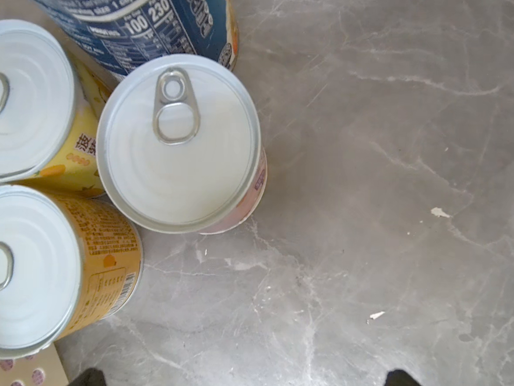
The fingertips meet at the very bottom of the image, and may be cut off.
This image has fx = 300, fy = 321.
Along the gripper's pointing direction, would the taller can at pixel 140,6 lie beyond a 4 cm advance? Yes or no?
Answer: yes
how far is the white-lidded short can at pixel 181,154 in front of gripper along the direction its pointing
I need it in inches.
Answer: ~3 in
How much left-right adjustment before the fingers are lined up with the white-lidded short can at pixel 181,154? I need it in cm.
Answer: 3 cm left
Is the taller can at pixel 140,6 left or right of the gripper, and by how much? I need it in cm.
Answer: 4 cm left
